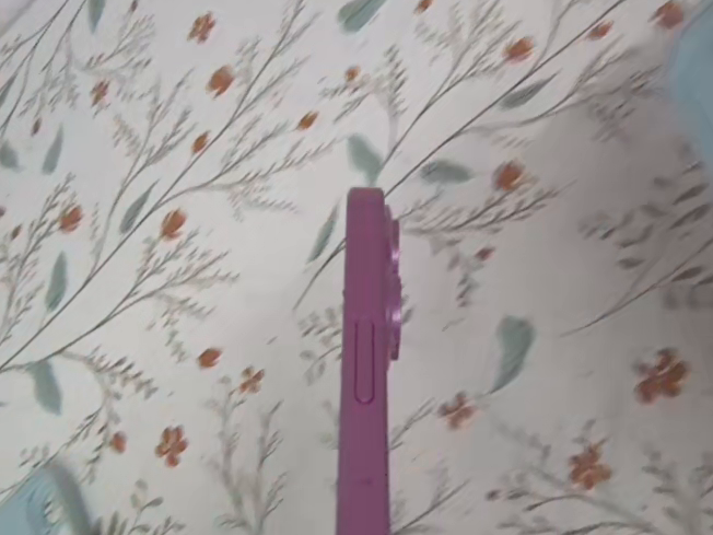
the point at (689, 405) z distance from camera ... 9 in
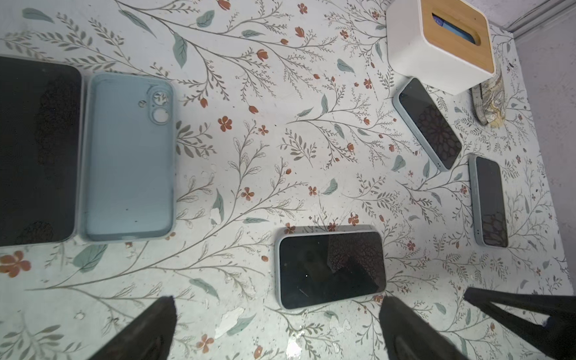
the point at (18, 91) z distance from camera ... 7 in
